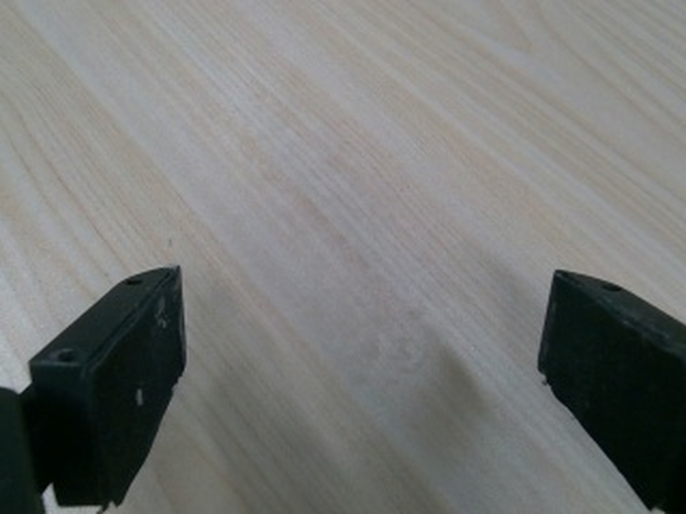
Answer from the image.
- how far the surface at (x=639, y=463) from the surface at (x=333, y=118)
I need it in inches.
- 4.4 in
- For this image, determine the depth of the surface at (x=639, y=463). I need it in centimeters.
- 7.5 cm
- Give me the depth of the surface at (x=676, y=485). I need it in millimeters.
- 69 mm
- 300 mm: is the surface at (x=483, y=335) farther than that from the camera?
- no
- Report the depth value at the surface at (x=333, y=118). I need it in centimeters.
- 14.3 cm
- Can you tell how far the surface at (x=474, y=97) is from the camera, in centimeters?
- 15.2 cm
